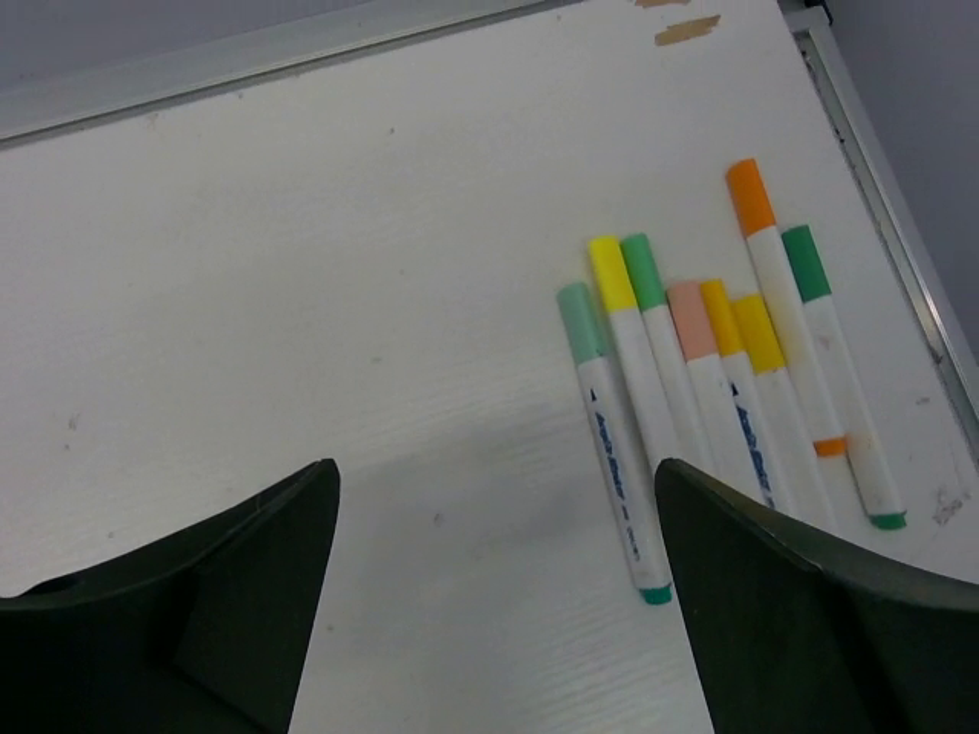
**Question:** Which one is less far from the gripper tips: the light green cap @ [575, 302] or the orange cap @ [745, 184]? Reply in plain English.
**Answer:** Of the light green cap @ [575, 302] and the orange cap @ [745, 184], the one the claw is nearest to is the light green cap.

